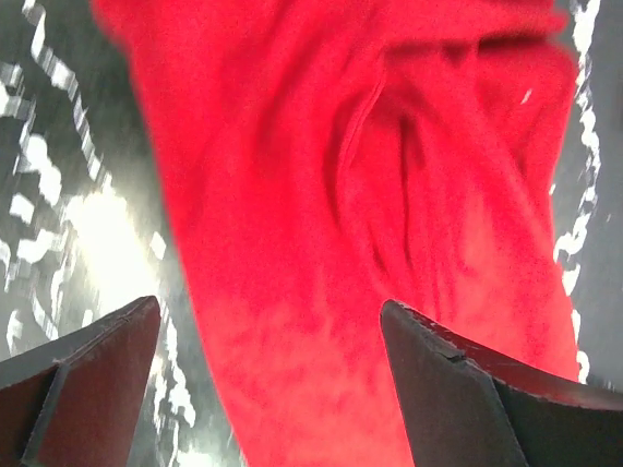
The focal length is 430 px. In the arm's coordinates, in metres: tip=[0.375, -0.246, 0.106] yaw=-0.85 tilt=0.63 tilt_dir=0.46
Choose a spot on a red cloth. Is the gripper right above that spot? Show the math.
Red cloth: at (357, 144)
Spot straight below the gripper: (242, 250)
Gap right in the image ≈ 0.057 m
Gap up in the image ≈ 0.057 m
Image right, in the arm's axes = (cos(yaw), sin(yaw)) = (cos(-0.85), sin(-0.85)) = (0.660, -0.751)
Image up, in the arm's axes = (-sin(yaw), cos(yaw)) = (0.751, 0.660)
Move = gap right × image right + gap up × image up = 0.057 × (0.660, -0.751) + 0.057 × (0.751, 0.660) = (0.080, -0.005) m
New position = tip + move = (0.375, -0.246) + (0.080, -0.005) = (0.455, -0.251) m
Distance to move = √(0.080² + (-0.005)²) = 0.080 m
Lined up (within 0.02 m)? 0.080 ≥ 0.02, so no
